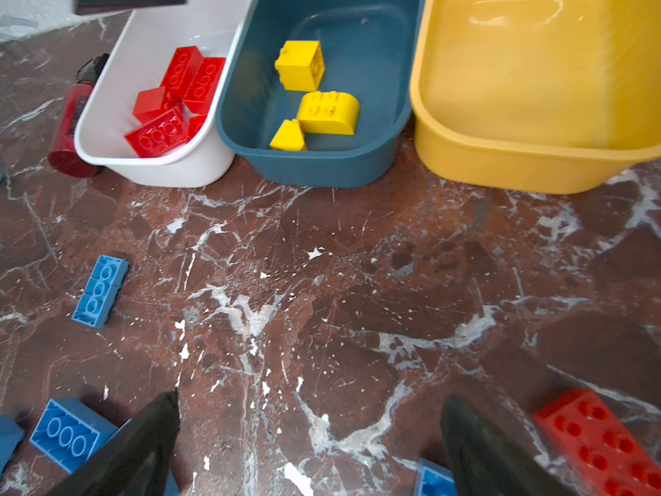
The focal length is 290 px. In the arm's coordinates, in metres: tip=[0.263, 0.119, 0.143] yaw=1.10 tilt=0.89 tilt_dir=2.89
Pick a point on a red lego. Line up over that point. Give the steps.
Red lego: at (603, 445)
Spot straight below the gripper: (350, 386)
Gap right in the picture ≈ 0.138 m
Gap up in the picture ≈ -0.026 m
Picture right, in the arm's axes = (cos(yaw), sin(yaw)) = (cos(1.10), sin(1.10)) = (0.454, 0.891)
Picture up, in the arm's axes = (-sin(yaw), cos(yaw)) = (-0.891, 0.454)
Move = gap right · picture right + gap up · picture up = 0.138 · (0.454, 0.891) + (-0.026) · (-0.891, 0.454) = (0.086, 0.111) m
Goal = tip + move = (0.263, 0.119) + (0.086, 0.111) = (0.349, 0.230) m
Distance to move = √(0.086² + 0.111²) = 0.140 m
Lined up already (within 0.02 m)? 0.140 ≥ 0.02, so no
